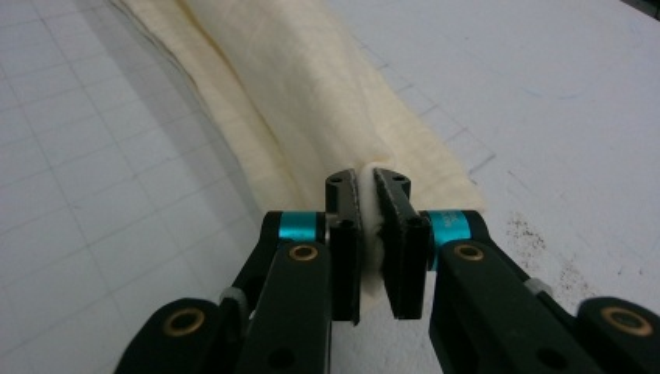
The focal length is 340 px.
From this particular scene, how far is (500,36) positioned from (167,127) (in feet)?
0.730

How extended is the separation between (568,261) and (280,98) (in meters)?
0.134

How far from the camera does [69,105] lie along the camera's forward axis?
0.146 metres

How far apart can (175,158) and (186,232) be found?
0.115 ft

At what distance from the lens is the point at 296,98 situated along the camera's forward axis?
0.115 m

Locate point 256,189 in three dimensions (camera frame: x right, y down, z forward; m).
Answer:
(-0.027, 0.001, 0.122)

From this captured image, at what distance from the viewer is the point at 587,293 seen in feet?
0.435

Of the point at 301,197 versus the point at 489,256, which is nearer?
the point at 489,256

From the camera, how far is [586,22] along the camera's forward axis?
26.6 centimetres

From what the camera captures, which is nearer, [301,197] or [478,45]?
[301,197]

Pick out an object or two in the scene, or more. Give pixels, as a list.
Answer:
- cloth (312, 100)

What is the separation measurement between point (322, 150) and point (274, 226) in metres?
0.035

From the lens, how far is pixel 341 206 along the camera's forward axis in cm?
8.0

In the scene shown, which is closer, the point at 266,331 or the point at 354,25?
the point at 266,331

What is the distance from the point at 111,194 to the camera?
0.126 m

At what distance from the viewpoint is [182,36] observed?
173mm

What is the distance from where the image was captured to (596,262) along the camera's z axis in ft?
0.465

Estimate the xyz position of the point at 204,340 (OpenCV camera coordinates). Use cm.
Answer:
(-1.9, 2.3, 5.1)
